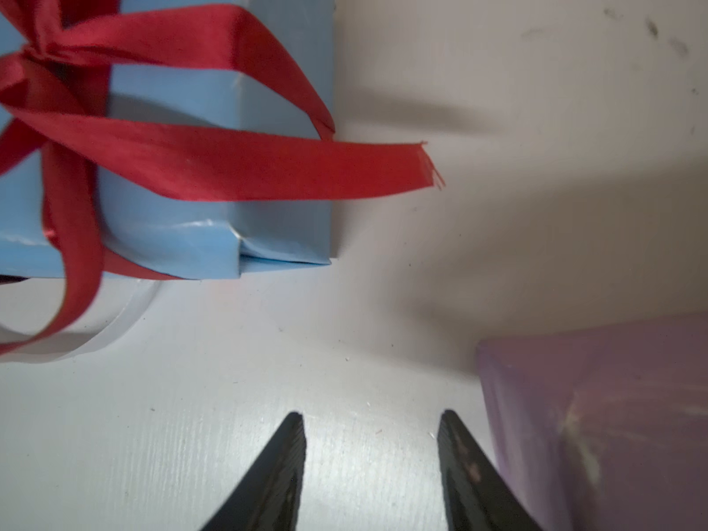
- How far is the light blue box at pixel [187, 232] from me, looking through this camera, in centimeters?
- 9.0 cm
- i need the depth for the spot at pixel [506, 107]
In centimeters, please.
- 14.7 cm
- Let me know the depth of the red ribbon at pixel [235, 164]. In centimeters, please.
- 8.4 cm
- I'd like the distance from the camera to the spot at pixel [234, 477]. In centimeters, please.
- 16.6 cm
